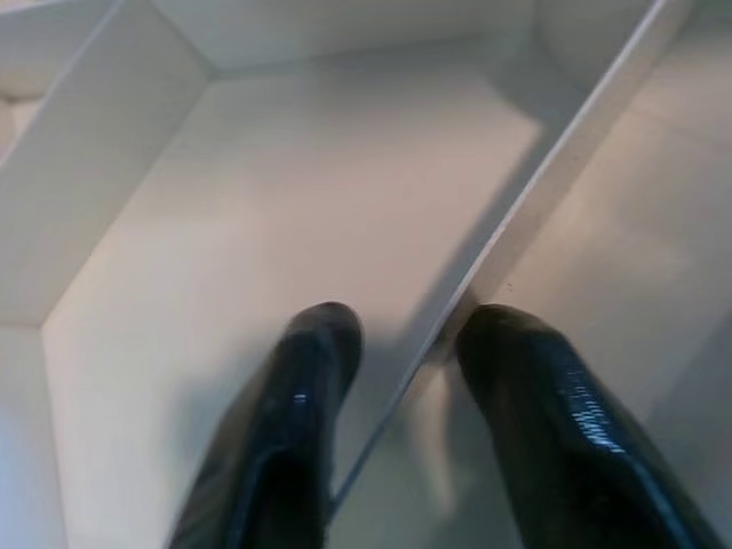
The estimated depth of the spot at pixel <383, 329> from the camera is 119 mm.
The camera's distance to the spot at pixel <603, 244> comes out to 107 mm.
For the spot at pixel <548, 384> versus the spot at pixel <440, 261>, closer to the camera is the spot at pixel <548, 384>.
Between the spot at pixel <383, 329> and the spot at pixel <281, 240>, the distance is 51 mm.
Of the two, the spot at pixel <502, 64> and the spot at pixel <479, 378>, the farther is the spot at pixel <502, 64>.
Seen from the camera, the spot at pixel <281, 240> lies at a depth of 149 mm.
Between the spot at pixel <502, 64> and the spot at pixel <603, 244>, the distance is 60 mm.
